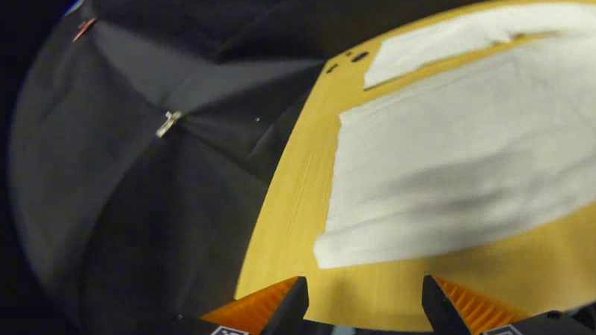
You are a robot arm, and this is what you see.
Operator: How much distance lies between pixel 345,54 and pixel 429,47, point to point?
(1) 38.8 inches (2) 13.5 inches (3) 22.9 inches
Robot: 2
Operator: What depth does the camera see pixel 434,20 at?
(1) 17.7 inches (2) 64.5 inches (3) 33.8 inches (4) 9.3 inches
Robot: 1
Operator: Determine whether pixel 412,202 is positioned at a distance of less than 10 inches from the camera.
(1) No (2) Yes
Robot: 2
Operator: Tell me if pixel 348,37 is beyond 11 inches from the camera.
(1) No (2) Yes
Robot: 2
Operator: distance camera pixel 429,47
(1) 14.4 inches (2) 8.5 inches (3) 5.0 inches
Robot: 1
